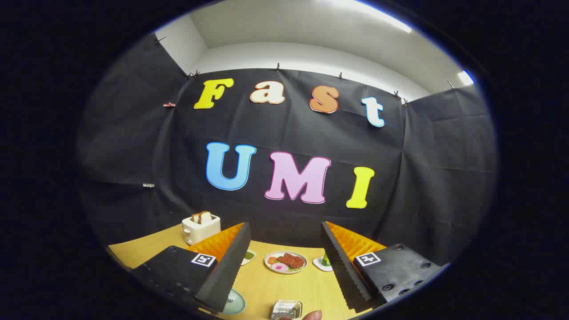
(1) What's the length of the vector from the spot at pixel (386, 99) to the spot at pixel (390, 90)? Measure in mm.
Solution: The real-world distance between the spot at pixel (386, 99) and the spot at pixel (390, 90) is approximately 191 millimeters.
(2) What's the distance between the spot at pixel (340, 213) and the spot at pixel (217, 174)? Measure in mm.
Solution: The vector from the spot at pixel (340, 213) to the spot at pixel (217, 174) has a length of 779 millimeters.
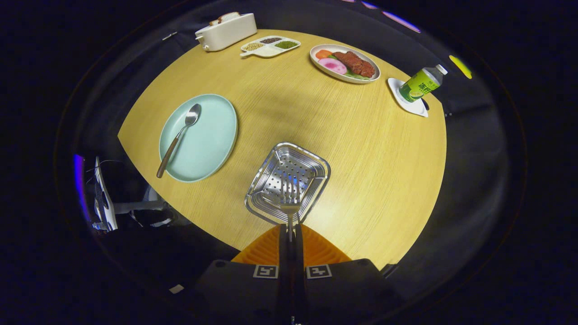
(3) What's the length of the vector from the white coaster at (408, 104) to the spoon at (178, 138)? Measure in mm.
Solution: The real-world distance between the white coaster at (408, 104) and the spoon at (178, 138) is approximately 586 millimeters.
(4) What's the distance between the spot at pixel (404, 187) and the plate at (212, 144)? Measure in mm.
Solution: The vector from the spot at pixel (404, 187) to the plate at (212, 144) has a length of 417 millimeters.
